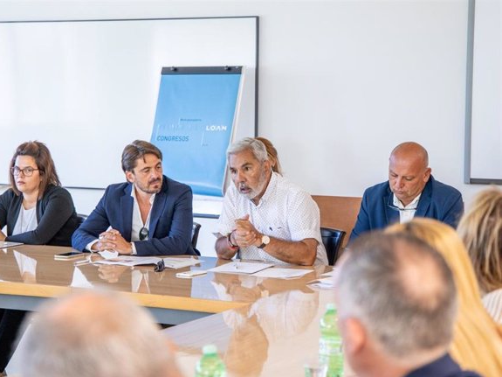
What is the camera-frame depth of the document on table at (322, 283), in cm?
358.0
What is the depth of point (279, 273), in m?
3.850
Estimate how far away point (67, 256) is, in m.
4.398
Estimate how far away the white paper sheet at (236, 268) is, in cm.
399.7
